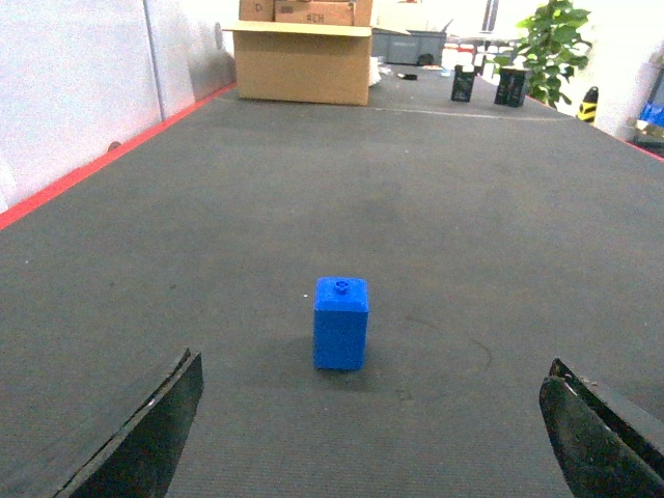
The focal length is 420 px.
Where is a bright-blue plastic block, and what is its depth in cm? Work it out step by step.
Location: (342, 296)
Edge pixels: (339, 368), (343, 277)
Size in the image = √((343 - 339)² + (368 - 277)²) = 91 px
Physical size ≈ 8.3 cm
Depth = focal length × physical size / size in the image = 420 × 8.3 / 91 = 38.3 cm
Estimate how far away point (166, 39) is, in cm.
116.6
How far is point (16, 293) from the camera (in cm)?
45.8
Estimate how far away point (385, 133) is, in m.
1.143
